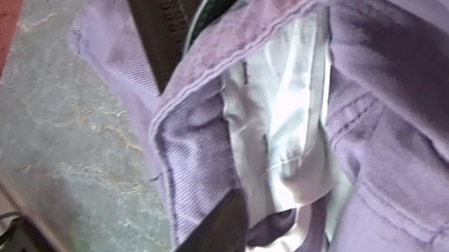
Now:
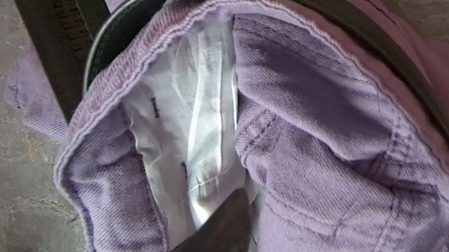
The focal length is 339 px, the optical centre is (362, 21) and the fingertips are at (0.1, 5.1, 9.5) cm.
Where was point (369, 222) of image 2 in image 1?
out of view
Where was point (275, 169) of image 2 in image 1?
[372, 160]
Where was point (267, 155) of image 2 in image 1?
[362, 143]
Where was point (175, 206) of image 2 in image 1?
[255, 181]
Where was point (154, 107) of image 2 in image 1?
[244, 73]
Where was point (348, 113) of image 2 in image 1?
out of view
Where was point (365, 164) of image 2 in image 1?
out of view
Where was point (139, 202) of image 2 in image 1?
[222, 171]
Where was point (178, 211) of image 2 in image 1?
[259, 187]
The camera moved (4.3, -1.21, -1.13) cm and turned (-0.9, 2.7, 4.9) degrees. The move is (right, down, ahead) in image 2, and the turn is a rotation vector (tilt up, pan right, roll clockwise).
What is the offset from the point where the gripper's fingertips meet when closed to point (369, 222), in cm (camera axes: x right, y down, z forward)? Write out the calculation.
Match in image 1: out of view, so can't triangulate
Depth ≈ 16.1 cm
Right of the camera ≈ 0.3 cm
Down from the camera ≈ 8.9 cm
From the fingertips = (right, down, depth) - fingertips = (0.3, 8.9, 16.1) - (0.1, 5.1, 9.5) = (0.2, 3.8, 6.6) cm
Between the fingers? no
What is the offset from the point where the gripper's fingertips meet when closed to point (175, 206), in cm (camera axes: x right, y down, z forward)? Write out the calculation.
Match in image 1: (255, 181)
Lens distortion: small
With the camera's turn undone = (255, 181) rotated by (0.9, -2.7, -4.9) degrees = (252, 186)
Parallax in x = 252 - 175 = 77 px
Pixels from centre = 252 - 362 = -110 px
Depth = (focal length · move right - pixels from centre · move ahead) / parallax = (339 · 4.3 - (-110) · (-1.13)) / 77 = (1457.7 - 124.3) / 77 = 1333.4 / 77 = 17.3 cm
Right of the camera ≈ -9.5 cm
Down from the camera ≈ 8.8 cm
From the fingertips = (right, down, depth) - fingertips = (-9.5, 8.8, 17.3) - (0.1, 5.1, 9.5) = (-9.6, 3.7, 7.8) cm
Between the fingers? no
